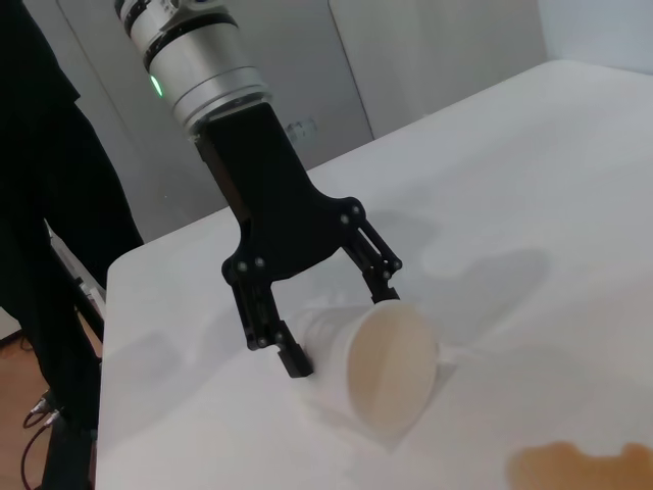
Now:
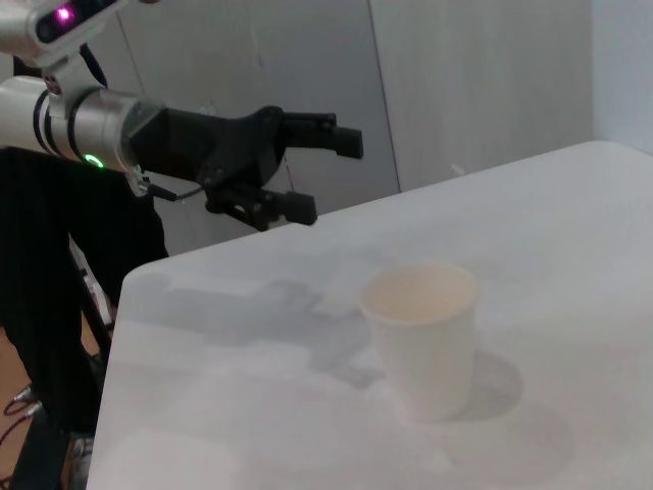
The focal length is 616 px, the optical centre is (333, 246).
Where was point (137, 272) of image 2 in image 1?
[120, 261]
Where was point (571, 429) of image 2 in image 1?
[545, 333]
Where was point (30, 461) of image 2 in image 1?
[56, 468]
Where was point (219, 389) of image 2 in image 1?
[211, 354]
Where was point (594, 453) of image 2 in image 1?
[567, 351]
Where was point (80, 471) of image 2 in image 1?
hidden
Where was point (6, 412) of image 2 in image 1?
[25, 425]
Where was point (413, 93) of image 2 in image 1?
[375, 50]
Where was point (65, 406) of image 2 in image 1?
[82, 410]
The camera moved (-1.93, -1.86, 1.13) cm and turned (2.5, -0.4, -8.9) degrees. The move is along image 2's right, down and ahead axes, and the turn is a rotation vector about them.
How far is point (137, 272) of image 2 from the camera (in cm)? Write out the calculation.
Match in image 1: (120, 261)
Lens distortion: small
Without the rotation = (120, 261) rotated by (-2.5, 0.4, 8.9) degrees = (123, 255)
Parallax in y = 255 − 272 = -17 px
Pixels from centre = 255 − 246 = 9 px
Depth = (focal length × move down − pixels from centre × move ahead) / parallax = (616 × (-1.86) − 9 × 1.13) / (-17) = (-1145.76 − 10.17) / (-17) = -1155.93 / (-17) = 68.0 cm
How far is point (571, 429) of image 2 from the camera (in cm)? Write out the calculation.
Match in image 1: (545, 333)
Lens distortion: small
Without the rotation = (545, 333) rotated by (-2.5, 0.4, 8.9) degrees = (533, 393)
Parallax in x = 533 − 571 = -38 px
Pixels from centre = 533 − 333 = 200 px
Depth = (focal length × move right − pixels from centre × move ahead) / parallax = (616 × (-1.93) − 200 × 1.13) / (-38) = (-1188.88 − 226) / (-38) = -1414.88 / (-38) = 37.2 cm
